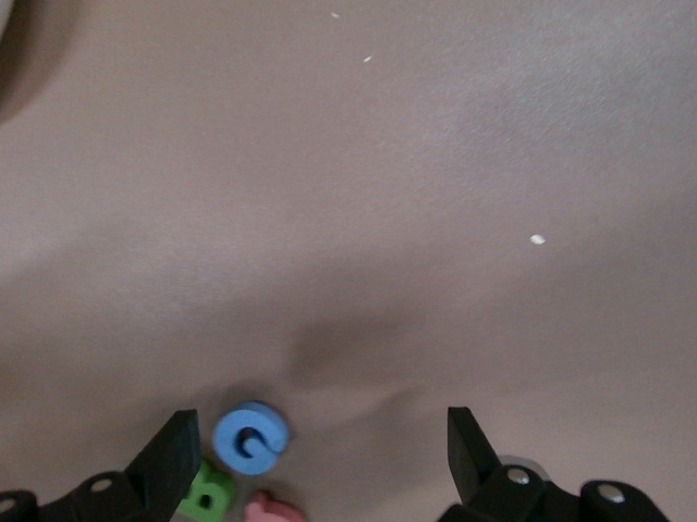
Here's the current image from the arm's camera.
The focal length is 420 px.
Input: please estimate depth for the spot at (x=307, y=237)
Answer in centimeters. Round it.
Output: 18 cm
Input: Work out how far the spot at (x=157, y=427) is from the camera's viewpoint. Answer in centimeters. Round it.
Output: 20 cm
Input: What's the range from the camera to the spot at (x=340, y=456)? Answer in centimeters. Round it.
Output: 20 cm
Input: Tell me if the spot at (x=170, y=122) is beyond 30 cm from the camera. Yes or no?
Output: no
